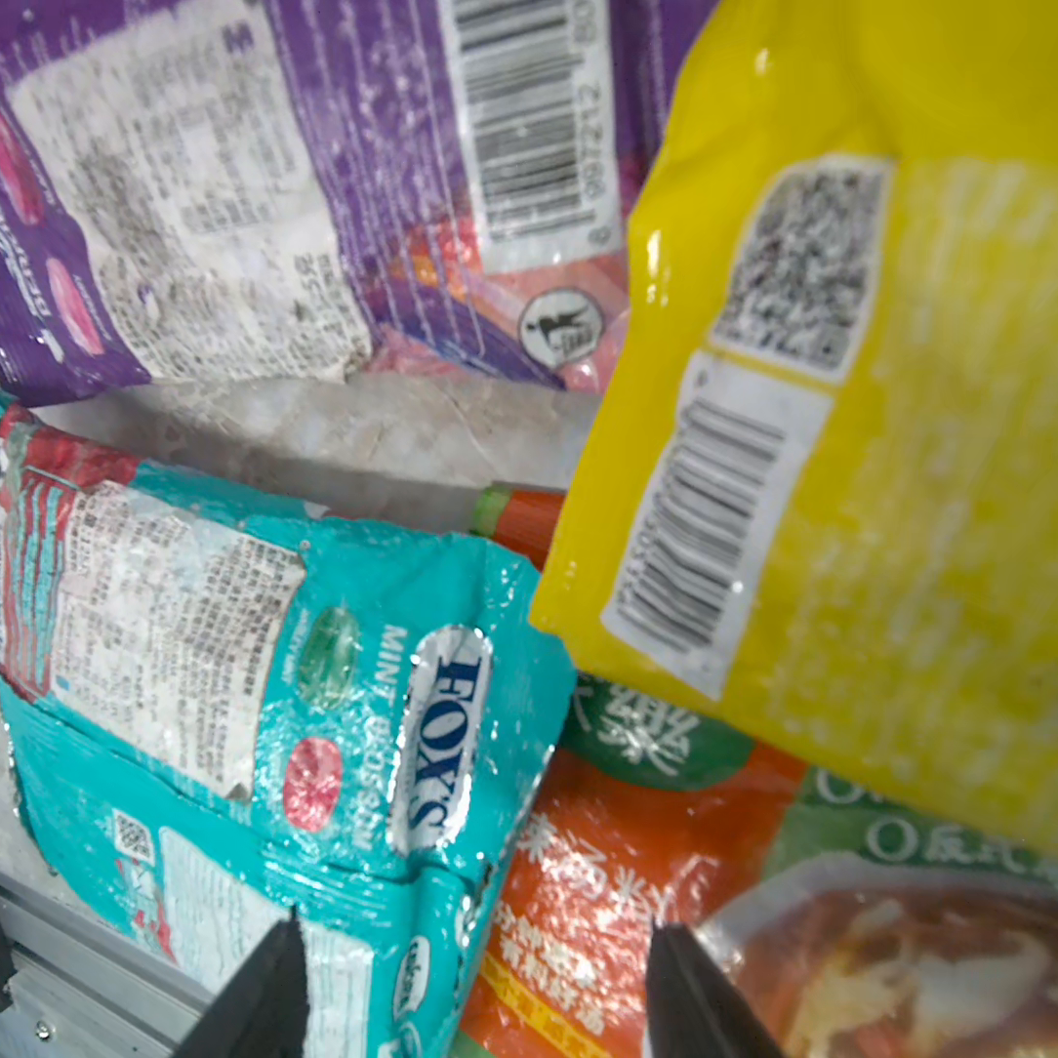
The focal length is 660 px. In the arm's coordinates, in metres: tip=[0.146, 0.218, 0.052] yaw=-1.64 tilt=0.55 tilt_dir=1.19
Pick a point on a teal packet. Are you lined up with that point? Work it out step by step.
Teal packet: pixel (284, 689)
Going straight down, the gripper lands at: (549, 844)
Offset right in the image: about -0.046 m
Offset up in the image: about 0.024 m
Image right, in the arm's axes = (cos(yaw), sin(yaw)) = (cos(-1.64), sin(-1.64)) = (-0.069, -0.998)
Image up, in the arm's axes = (-sin(yaw), cos(yaw)) = (0.998, -0.069)
Move = offset right * image right + offset up * image up = -0.046 * (-0.069, -0.998) + 0.024 * (0.998, -0.069) = (0.027, 0.044) m
New position = tip + move = (0.146, 0.218) + (0.027, 0.044) = (0.173, 0.262) m
Distance to move = sqrt(0.027^2 + 0.044^2) = 0.052 m
Lined up (within 0.02 m)? 0.052 >= 0.02, so no
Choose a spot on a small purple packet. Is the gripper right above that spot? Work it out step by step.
Small purple packet: pixel (199, 197)
Going straight down, the gripper lands at: (549, 844)
Offset right in the image: about -0.051 m
Offset up in the image: about 0.099 m
Image right, in the arm's axes = (cos(yaw), sin(yaw)) = (cos(-1.64), sin(-1.64)) = (-0.069, -0.998)
Image up, in the arm's axes = (-sin(yaw), cos(yaw)) = (0.998, -0.069)
Move = offset right * image right + offset up * image up = -0.051 * (-0.069, -0.998) + 0.099 * (0.998, -0.069) = (0.102, 0.044) m
New position = tip + move = (0.146, 0.218) + (0.102, 0.044) = (0.248, 0.262) m
Distance to move = sqrt(0.102^2 + 0.044^2) = 0.111 m
Lined up (within 0.02 m)? 0.111 >= 0.02, so no
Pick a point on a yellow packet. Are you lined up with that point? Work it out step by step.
Yellow packet: pixel (1012, 514)
Going straight down, the gripper lands at: (549, 844)
Offset right in the image: about 0.050 m
Offset up in the image: about 0.067 m
Image right, in the arm's axes = (cos(yaw), sin(yaw)) = (cos(-1.64), sin(-1.64)) = (-0.069, -0.998)
Image up, in the arm's axes = (-sin(yaw), cos(yaw)) = (0.998, -0.069)
Move = offset right * image right + offset up * image up = 0.050 * (-0.069, -0.998) + 0.067 * (0.998, -0.069) = (0.063, -0.055) m
New position = tip + move = (0.146, 0.218) + (0.063, -0.055) = (0.209, 0.163) m
Distance to move = sqrt(0.063^2 + (-0.055)^2) = 0.084 m
Lined up (within 0.02 m)? 0.084 >= 0.02, so no
